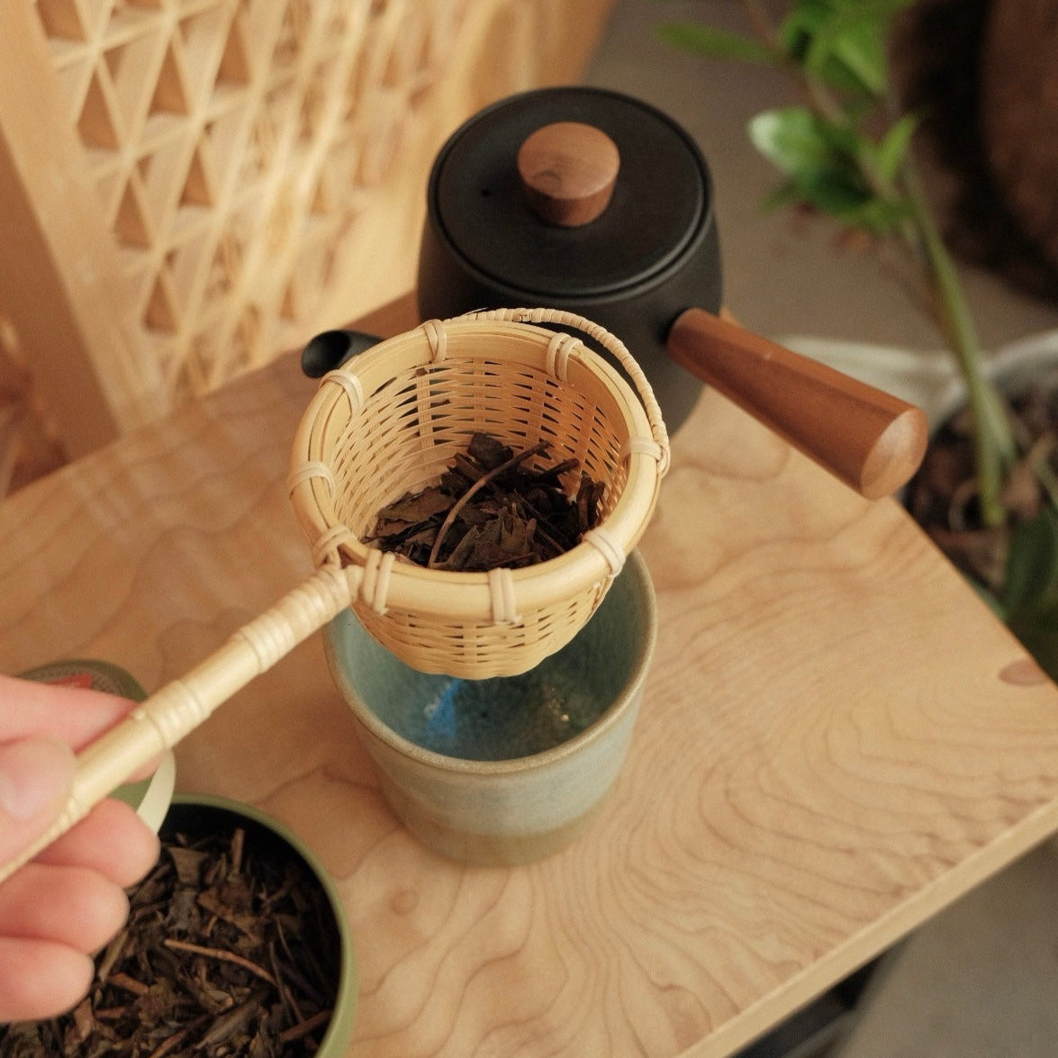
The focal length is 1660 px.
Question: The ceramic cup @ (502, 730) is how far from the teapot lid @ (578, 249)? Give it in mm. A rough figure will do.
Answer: ~136 mm

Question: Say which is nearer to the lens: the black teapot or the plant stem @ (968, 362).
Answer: the black teapot

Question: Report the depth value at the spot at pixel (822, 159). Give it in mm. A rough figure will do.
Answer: ~612 mm

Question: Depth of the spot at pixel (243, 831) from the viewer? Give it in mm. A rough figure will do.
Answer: ~434 mm

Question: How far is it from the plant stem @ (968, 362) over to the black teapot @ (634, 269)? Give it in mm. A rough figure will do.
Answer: ~242 mm

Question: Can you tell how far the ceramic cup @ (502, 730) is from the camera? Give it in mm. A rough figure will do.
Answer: ~467 mm

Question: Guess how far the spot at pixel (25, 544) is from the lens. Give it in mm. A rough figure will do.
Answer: ~517 mm

